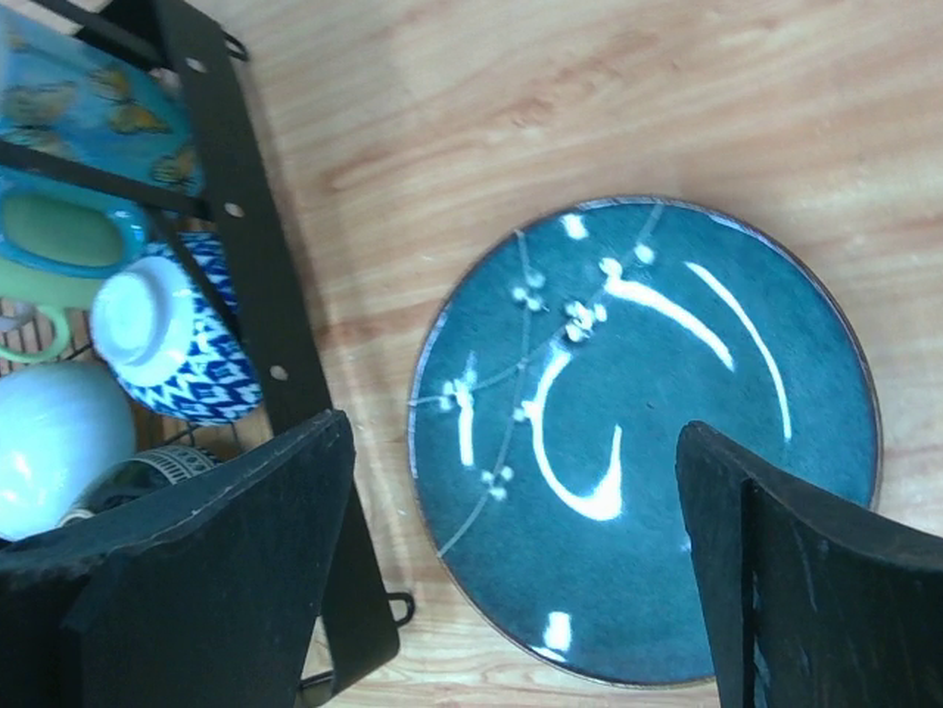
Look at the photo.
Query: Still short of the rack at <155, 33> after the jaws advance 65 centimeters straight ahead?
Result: No.
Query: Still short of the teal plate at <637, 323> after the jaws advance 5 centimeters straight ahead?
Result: Yes.
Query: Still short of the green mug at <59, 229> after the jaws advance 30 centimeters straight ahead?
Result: No.
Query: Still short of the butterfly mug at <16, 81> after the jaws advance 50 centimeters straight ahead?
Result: No.
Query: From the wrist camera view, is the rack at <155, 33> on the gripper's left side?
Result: Yes.
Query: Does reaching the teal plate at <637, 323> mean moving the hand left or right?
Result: Right.
